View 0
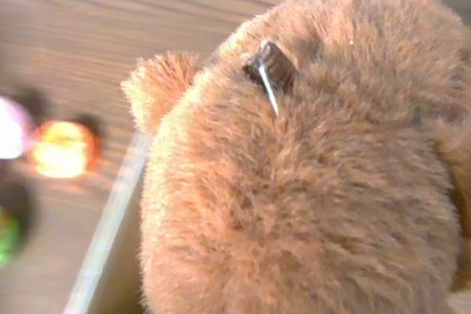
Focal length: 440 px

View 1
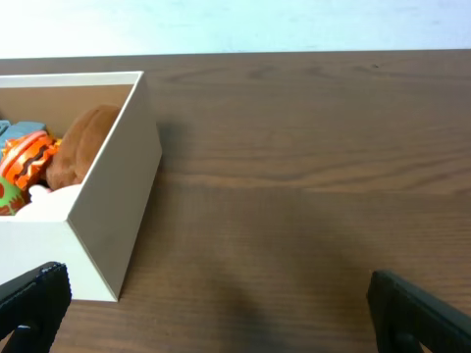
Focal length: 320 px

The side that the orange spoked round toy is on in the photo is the left.
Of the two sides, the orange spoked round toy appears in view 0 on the left.
